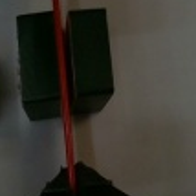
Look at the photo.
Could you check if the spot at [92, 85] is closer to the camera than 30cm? Yep.
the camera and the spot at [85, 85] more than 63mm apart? Yep.
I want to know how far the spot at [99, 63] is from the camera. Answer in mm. 131mm.
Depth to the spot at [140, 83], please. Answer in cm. 16.5cm.
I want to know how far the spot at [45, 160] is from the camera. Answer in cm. 14.6cm.
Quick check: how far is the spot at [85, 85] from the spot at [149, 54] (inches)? 2.3in.
